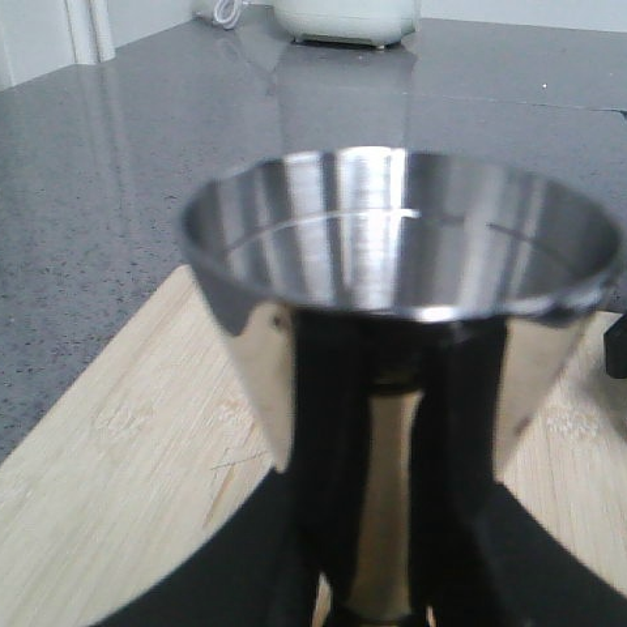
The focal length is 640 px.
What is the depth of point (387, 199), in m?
0.094
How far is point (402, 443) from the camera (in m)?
0.065
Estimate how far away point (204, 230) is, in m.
0.072
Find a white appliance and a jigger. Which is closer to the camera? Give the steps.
White appliance: at (372, 22), depth ≈ 88.9 cm
Jigger: at (401, 297), depth ≈ 11.8 cm
Compare the depths: 11.8 < 88.9
Closer to the camera: jigger
